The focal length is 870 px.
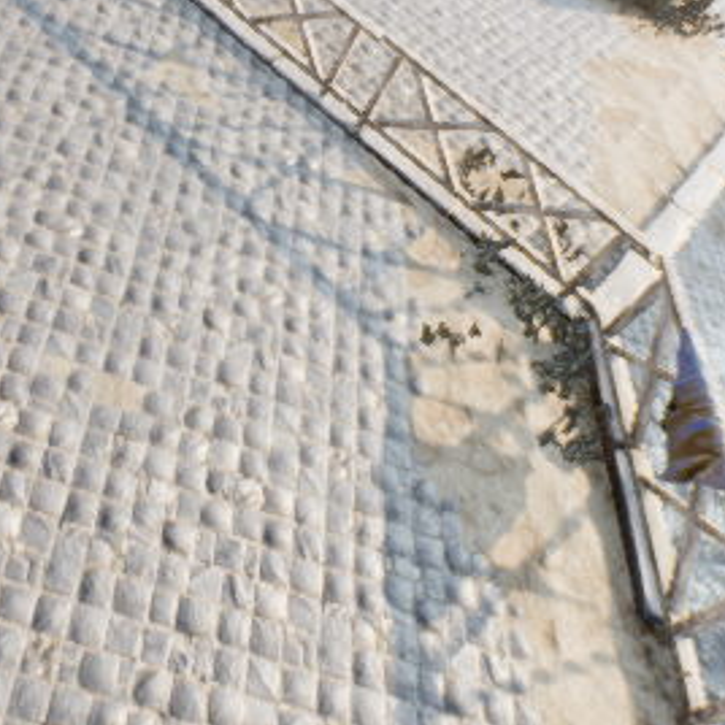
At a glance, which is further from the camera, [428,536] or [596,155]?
[596,155]

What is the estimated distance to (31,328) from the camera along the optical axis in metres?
6.89

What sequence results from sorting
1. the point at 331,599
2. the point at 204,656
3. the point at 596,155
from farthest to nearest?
the point at 596,155 > the point at 331,599 > the point at 204,656

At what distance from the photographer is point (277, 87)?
10.0 metres

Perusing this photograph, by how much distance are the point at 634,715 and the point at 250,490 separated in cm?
323

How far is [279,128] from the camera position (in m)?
9.63

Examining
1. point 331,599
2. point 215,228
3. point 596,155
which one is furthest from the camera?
point 596,155

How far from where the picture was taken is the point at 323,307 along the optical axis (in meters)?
8.48

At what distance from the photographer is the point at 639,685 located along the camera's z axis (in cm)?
789

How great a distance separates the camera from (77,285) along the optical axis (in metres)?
7.30

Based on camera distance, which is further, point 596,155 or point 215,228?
point 596,155

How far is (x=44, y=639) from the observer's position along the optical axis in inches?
231

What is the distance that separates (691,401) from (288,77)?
5.41 meters

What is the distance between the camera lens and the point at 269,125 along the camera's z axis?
31.4 ft

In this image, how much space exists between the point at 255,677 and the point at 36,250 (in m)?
3.76

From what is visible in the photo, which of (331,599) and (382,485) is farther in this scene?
(382,485)

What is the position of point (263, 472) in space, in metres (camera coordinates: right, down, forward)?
(-0.84, 0.82, 7.26)

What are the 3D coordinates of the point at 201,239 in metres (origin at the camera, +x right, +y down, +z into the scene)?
(-1.57, -1.19, 8.23)

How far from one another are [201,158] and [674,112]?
8.12 metres

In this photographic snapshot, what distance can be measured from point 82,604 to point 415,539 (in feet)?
8.98

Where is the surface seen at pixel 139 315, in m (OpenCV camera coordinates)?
(-1.96, -0.41, 7.45)

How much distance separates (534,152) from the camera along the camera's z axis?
9.22m

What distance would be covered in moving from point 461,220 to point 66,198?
4.47m
